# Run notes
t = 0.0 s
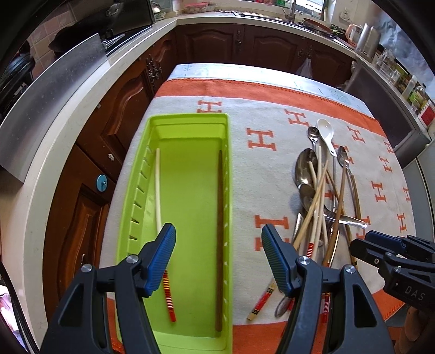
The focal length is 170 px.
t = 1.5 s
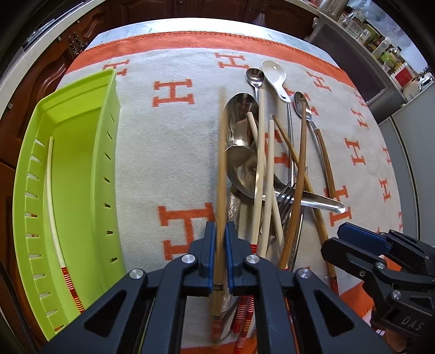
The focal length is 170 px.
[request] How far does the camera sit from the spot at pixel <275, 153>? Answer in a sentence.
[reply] The z-distance from the camera to the spot at pixel <275, 153> is 16 cm.
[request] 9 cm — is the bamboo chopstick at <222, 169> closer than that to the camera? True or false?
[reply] false
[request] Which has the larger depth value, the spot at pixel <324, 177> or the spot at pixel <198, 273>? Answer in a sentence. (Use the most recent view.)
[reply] As for the spot at pixel <324, 177> and the spot at pixel <198, 273>, the farther away is the spot at pixel <324, 177>.
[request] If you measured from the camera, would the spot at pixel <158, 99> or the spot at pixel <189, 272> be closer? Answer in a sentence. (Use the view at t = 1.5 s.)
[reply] Of the spot at pixel <158, 99> and the spot at pixel <189, 272>, the lower depth value goes to the spot at pixel <189, 272>.
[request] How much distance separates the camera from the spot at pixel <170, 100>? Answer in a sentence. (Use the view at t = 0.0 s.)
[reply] Seen from the camera, the spot at pixel <170, 100> lies at a depth of 31 cm.
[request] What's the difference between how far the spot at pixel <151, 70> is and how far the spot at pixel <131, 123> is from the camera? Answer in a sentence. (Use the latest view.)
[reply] The spot at pixel <151, 70> sits deeper in the scene than the spot at pixel <131, 123>, by 2 cm.
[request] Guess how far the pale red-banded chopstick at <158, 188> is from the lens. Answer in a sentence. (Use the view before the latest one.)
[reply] The estimated depth of the pale red-banded chopstick at <158, 188> from the camera is 21 cm.
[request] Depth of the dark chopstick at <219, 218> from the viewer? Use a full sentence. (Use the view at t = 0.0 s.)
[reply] The camera's distance to the dark chopstick at <219, 218> comes out to 20 cm.
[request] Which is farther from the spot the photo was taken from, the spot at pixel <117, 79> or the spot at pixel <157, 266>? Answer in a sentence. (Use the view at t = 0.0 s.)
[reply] Checking the spot at pixel <117, 79> against the spot at pixel <157, 266>, the farther from the camera turns out to be the spot at pixel <117, 79>.
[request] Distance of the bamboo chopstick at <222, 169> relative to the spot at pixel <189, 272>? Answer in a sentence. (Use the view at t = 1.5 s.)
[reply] Going straight from the spot at pixel <189, 272> to the bamboo chopstick at <222, 169> covers 8 cm.
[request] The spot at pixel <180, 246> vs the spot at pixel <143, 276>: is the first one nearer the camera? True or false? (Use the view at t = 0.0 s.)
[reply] false
